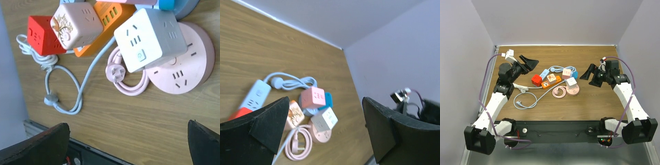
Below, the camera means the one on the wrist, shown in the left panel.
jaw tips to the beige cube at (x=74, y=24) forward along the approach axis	20.4 centimeters
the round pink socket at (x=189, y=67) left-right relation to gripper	right
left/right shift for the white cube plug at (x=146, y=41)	2.0 centimeters to the right
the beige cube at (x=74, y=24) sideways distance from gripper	8.5 centimeters to the left
